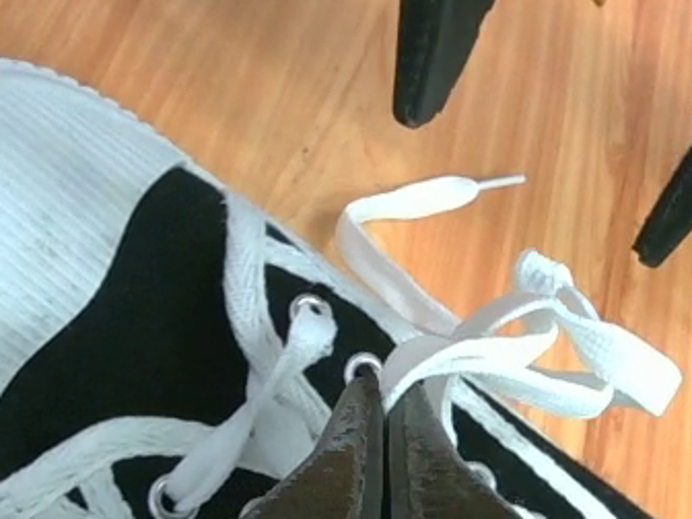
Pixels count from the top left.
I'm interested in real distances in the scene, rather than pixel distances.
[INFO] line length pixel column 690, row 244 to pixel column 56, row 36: 26 cm
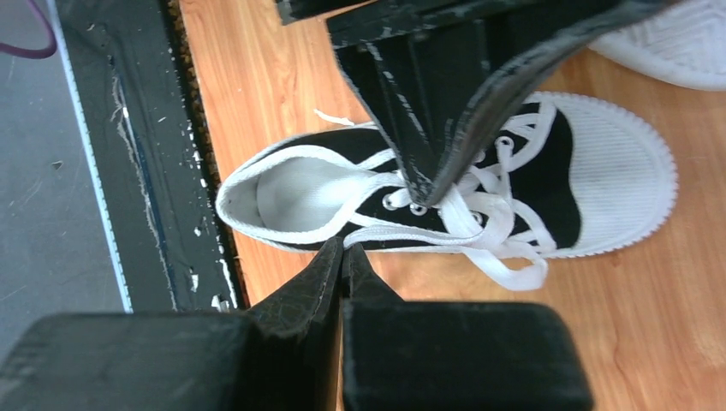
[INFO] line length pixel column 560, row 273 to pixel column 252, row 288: 23 cm
